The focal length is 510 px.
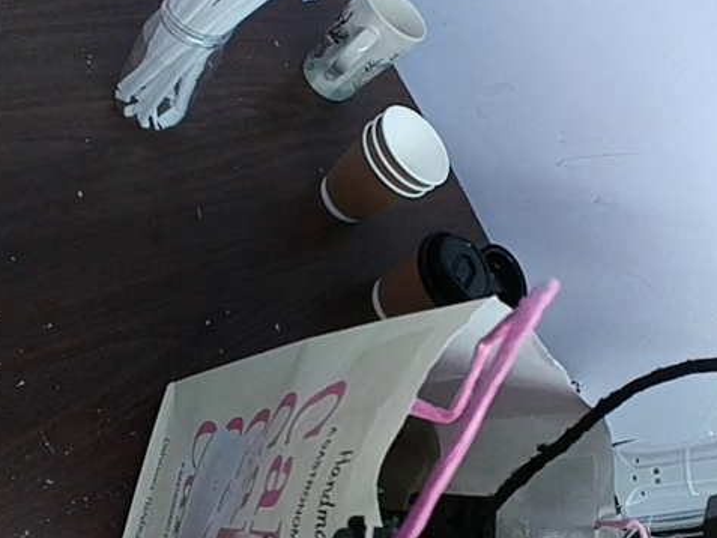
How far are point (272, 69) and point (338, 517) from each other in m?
0.54

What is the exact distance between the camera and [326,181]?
1.735ft

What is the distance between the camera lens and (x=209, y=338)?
0.40m

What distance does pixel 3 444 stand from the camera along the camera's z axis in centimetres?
26.7

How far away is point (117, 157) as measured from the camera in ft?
1.32

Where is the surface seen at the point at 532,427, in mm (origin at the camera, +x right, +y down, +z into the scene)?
(89, 80, 238)

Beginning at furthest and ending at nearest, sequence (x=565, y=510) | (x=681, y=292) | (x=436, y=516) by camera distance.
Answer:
(x=681, y=292) > (x=565, y=510) > (x=436, y=516)

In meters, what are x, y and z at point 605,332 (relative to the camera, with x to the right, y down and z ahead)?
(0.363, 0.092, 0.680)

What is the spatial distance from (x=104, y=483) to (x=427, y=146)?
0.41 m

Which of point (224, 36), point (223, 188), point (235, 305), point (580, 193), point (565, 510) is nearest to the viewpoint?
point (565, 510)

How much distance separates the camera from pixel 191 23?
0.33m

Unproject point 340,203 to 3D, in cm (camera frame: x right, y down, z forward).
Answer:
(-1.9, -6.8, 52.2)

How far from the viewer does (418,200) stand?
0.64m

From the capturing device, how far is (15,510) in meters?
0.26

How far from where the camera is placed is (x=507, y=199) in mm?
743

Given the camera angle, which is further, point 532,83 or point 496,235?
point 496,235

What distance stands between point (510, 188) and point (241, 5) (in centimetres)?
52.4

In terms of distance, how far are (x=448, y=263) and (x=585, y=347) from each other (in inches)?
14.86

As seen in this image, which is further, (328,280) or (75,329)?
(328,280)

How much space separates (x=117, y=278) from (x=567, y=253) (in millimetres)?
595

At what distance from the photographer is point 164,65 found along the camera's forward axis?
372mm

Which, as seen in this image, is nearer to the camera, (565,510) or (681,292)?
(565,510)

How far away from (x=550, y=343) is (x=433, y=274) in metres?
0.38
